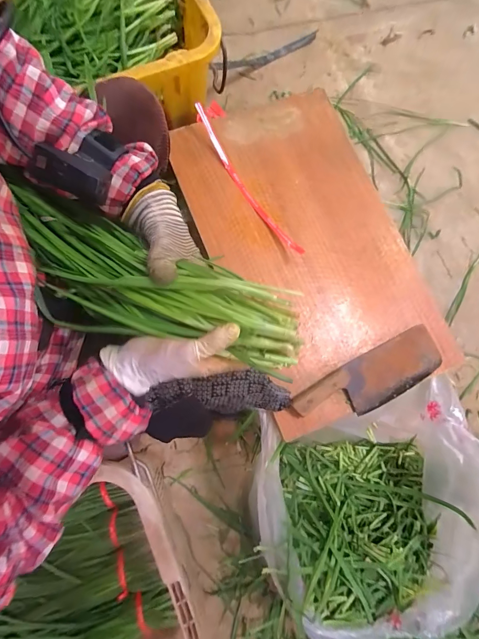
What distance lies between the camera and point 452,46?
1178 millimetres

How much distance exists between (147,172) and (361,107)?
1052 mm

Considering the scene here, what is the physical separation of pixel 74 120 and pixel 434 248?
3.276 ft

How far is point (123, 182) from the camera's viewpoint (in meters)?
0.332

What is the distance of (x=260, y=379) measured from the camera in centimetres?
45.1

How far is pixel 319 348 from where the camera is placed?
1.900 ft

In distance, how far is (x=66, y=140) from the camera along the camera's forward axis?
1.031 feet

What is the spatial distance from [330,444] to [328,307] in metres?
0.386

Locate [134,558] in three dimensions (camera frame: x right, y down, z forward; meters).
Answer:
(-0.216, 0.489, 0.659)

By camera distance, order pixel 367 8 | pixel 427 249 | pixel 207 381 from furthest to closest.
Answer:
pixel 367 8, pixel 427 249, pixel 207 381

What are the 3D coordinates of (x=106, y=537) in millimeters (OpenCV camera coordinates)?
(-280, 458, 675)

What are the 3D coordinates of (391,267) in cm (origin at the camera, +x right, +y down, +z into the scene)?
(28.3, -9.8, 63.1)

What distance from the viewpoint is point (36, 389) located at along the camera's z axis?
33.7 cm

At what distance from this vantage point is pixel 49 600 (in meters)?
0.626

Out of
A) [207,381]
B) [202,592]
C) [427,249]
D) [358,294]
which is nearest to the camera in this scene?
[207,381]

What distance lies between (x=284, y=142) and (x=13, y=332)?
601 millimetres

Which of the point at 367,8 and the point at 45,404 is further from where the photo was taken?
the point at 367,8

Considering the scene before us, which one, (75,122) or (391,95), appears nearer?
(75,122)

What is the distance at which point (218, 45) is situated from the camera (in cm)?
64.4

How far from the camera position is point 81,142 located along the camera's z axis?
1.076ft

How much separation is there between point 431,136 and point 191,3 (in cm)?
79.6

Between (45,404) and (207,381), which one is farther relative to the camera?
(207,381)

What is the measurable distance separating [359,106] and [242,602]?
1.446 m
